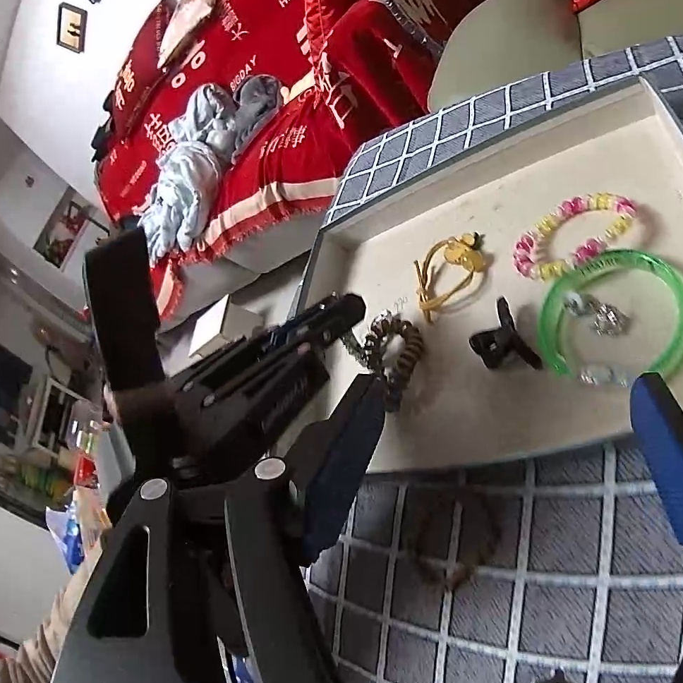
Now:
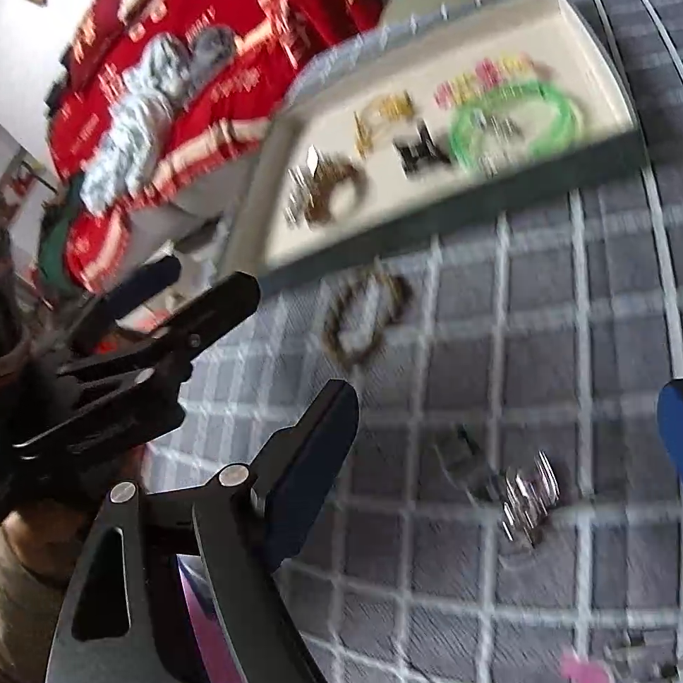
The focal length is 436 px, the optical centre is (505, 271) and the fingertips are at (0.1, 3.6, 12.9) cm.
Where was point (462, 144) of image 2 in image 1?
[554, 343]
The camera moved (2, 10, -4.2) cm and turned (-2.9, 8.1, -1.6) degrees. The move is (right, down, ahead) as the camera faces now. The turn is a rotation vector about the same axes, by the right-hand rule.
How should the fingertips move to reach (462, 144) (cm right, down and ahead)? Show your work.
Match in image 1: (554, 343)
Lens distortion: small
Without the rotation = (554, 343) rotated by (2.9, -8.1, 1.6) degrees = (490, 321)
Disparity in y = 321 - 144 = 177 px
Pixels from centre = 321 - 271 = 50 px
Depth = (focal length * move down - pixels from centre * move ahead) / disparity = (436 * 10 - 50 * (-4.2)) / 177 = (4360 - (-210)) / 177 = 4570 / 177 = 25.8 cm
Right of the camera: about -2.6 cm
Down from the camera: about -7.7 cm
Offset = (right, down, depth) - fingertips = (-2.6, -7.7, 25.8) - (0.1, 3.6, 12.9) = (-2.7, -11.3, 12.9) cm
Would the fingertips close on that exact spot? no
